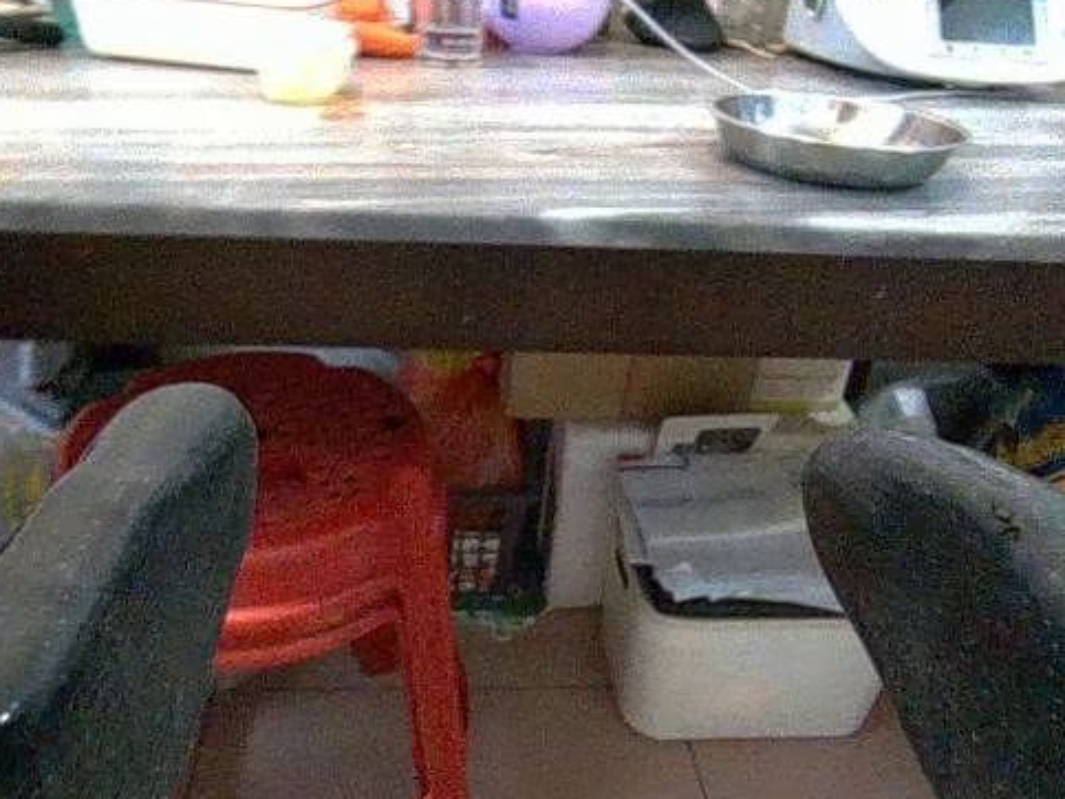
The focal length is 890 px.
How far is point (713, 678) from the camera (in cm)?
100.4
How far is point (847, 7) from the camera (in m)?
0.825
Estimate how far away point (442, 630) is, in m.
0.754
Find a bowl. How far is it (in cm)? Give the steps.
Position in the image: (794, 148)
Endpoints: (719, 128), (951, 153)
Size in pixels = sqrt((951 - 719)^2 + (153 - 128)^2) = 233 px
Physical size ≈ 13.1 cm
Distance from the camera = focal length * physical size / size in pixels = 890 * 13.1 / 233 = 50.0 cm
